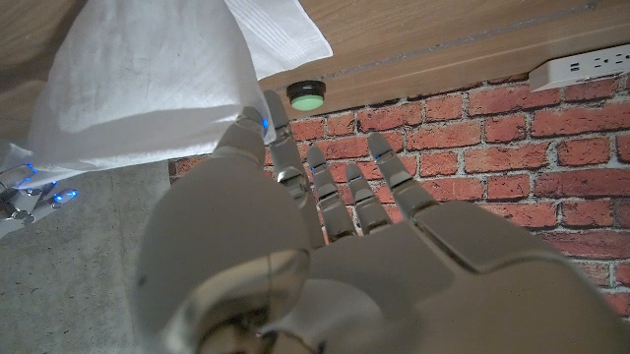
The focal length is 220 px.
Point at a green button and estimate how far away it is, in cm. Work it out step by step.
Location: (309, 102)
Edge pixels: (291, 105), (323, 101)
Apparent size = sqrt((323 - 291)^2 + (105 - 101)^2) = 32 px
True size ≈ 6.8 cm
Depth = focal length * true size / apparent size = 220 * 6.8 / 32 = 46.8 cm
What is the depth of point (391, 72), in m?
0.444
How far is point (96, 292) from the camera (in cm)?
76.9
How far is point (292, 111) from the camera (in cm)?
64.8
